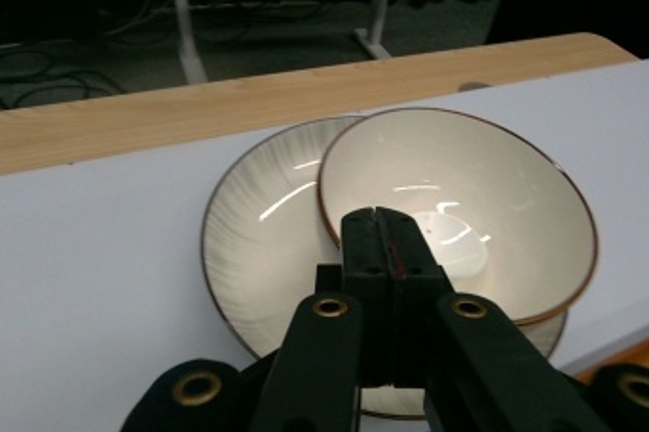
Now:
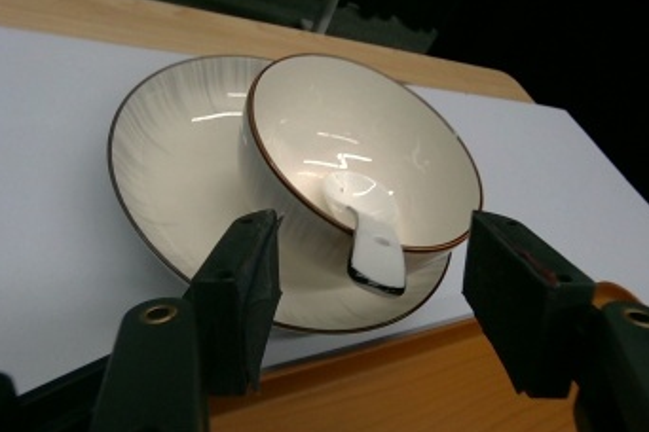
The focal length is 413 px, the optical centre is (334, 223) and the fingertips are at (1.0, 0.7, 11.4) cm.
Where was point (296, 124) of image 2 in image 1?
[372, 186]
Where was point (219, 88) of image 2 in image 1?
[289, 161]
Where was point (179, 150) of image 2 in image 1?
[264, 234]
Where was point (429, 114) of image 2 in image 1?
[521, 145]
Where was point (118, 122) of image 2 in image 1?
[206, 231]
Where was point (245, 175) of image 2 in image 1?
[326, 246]
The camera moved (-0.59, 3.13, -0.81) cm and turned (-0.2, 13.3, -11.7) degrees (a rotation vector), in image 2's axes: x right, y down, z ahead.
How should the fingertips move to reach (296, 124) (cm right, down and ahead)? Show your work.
Match in image 1: (372, 186)
Lens distortion: small
Without the rotation = (372, 186) rotated by (0.2, -13.3, 11.7) degrees = (283, 183)
Disparity in y = 183 − 124 = 59 px
Pixels from centre = 183 − 223 = -40 px
Depth = (focal length × move down − pixels from centre × move ahead) ÷ disparity = (413 × 3.13 − (-40) × (-0.81)) ÷ 59 = (1292.69 − 32.4) ÷ 59 = 1260.29 ÷ 59 = 21.4 cm
Right of the camera = (x − centre x) × depth ÷ focal length = (296 − 334) × 21.4 ÷ 413 = -2.0 cm
Down from the camera = (y − centre y) × depth ÷ focal length = (124 − 223) × 21.4 ÷ 413 = -5.1 cm
From the fingertips = (right, down, depth) − fingertips = (-2.0, -5.1, 21.4) − (1.0, 0.7, 11.4) = (-3.0, -5.8, 10.0) cm
Would the fingertips close on that exact spot? no
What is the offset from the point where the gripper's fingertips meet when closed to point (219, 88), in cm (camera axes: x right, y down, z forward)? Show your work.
Match in image 1: (289, 161)
Lens distortion: small
Without the rotation = (289, 161) rotated by (0.2, -13.3, 11.7) degrees = (203, 138)
Disparity in y = 138 − 88 = 50 px
Pixels from centre = 138 − 223 = -85 px
Depth = (focal length × move down − pixels from centre × move ahead) ÷ disparity = (413 × 3.13 − (-85) × (-0.81)) ÷ 50 = (1292.69 − 68.85) ÷ 50 = 1223.84 ÷ 50 = 24.5 cm
Right of the camera = (x − centre x) × depth ÷ focal length = (219 − 334) × 24.5 ÷ 413 = -6.8 cm
Down from the camera = (y − centre y) × depth ÷ focal length = (88 − 223) × 24.5 ÷ 413 = -8.0 cm
From the fingertips = (right, down, depth) − fingertips = (-6.8, -8.0, 24.5) − (1.0, 0.7, 11.4) = (-7.8, -8.7, 13.1) cm
Would the fingertips close on that exact spot? no
